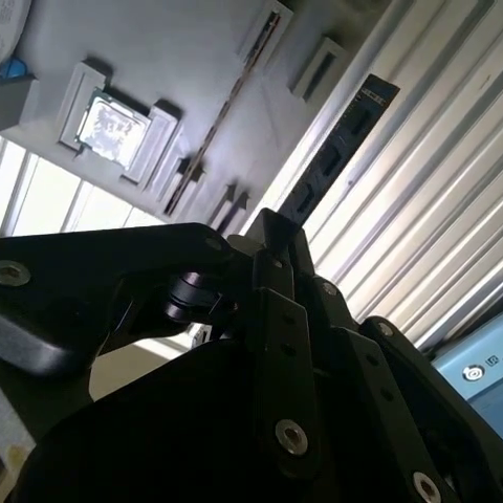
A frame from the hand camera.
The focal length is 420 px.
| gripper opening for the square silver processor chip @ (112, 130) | 0.037 metres |
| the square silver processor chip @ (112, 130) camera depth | 0.254 metres |
